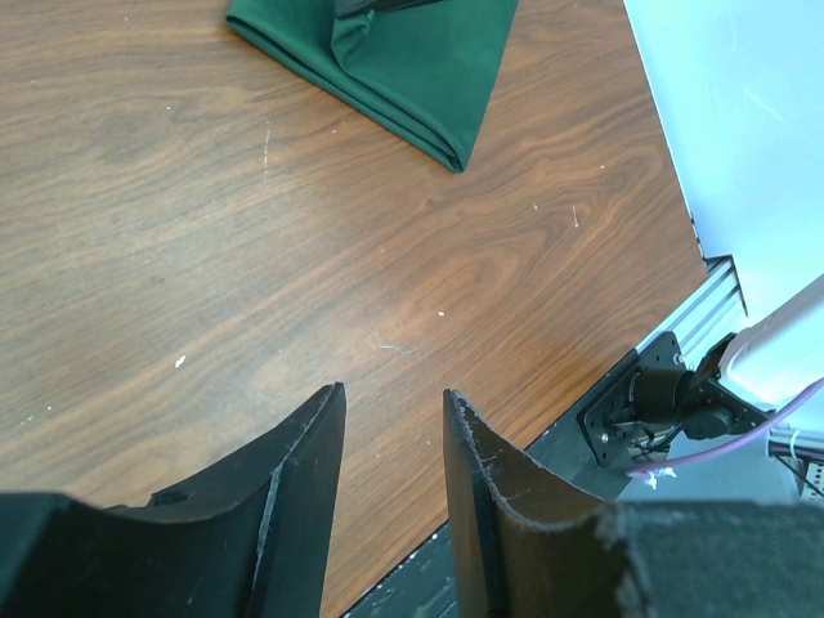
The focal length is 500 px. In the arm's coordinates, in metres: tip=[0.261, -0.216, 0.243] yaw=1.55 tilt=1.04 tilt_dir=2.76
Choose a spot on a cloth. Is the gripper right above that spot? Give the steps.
Cloth: pixel (416, 67)
Spot straight below the gripper: (227, 375)
Gap right in the picture: about 0.143 m
Gap up in the picture: about 0.266 m
Picture right, in the arm's axes = (cos(yaw), sin(yaw)) = (cos(1.55), sin(1.55)) = (0.021, 1.000)
Picture up, in the arm's axes = (-sin(yaw), cos(yaw)) = (-1.000, 0.021)
Move = gap right * picture right + gap up * picture up = 0.143 * (0.021, 1.000) + 0.266 * (-1.000, 0.021) = (-0.263, 0.149) m
Goal = tip + move = (0.261, -0.216) + (-0.263, 0.149) = (-0.002, -0.067) m
Distance to move = sqrt((-0.263)^2 + 0.149^2) = 0.302 m
Lined up (within 0.02 m)? 0.302 >= 0.02, so no
